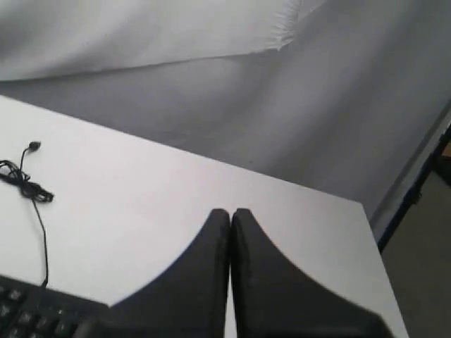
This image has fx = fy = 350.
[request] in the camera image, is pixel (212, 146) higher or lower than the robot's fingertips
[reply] In the camera image, pixel (212, 146) appears higher than the robot's fingertips.
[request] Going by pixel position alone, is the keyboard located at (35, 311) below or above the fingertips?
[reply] In the 2D image, the keyboard located at (35, 311) is below the fingertips.
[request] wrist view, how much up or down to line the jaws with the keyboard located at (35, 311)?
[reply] That's 8 inches down, gripper frame.
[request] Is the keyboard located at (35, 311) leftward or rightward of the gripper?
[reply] Left, I think.
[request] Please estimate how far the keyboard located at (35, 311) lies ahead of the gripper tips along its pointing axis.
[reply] 7 inches along the approach axis.
